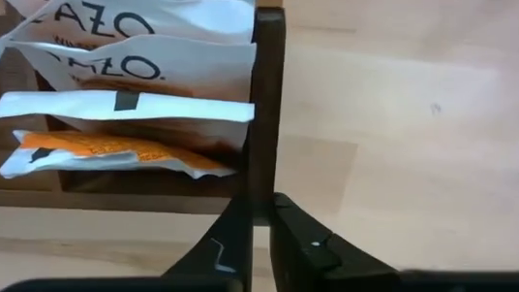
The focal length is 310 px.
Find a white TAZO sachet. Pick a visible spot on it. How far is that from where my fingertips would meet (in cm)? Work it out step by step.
Where the fingertips would meet: at (265, 212), depth ~ 10.9 cm
White TAZO sachet: at (96, 14), depth ~ 8.5 cm
Ahead = object depth - fingertip depth = 8.5 - 10.9 = -2.4 cm
Right of the fingertips ~ -4.9 cm
Down from the fingertips ~ -5.8 cm
Total distance = sqrt(ahead**2 + right**2 + down**2) = sqrt((-2.4)**2 + (-4.9)**2 + (-5.8)**2) = 8.0 cm
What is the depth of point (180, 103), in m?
0.089
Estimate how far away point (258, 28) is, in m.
0.085
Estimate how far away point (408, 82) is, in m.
0.152
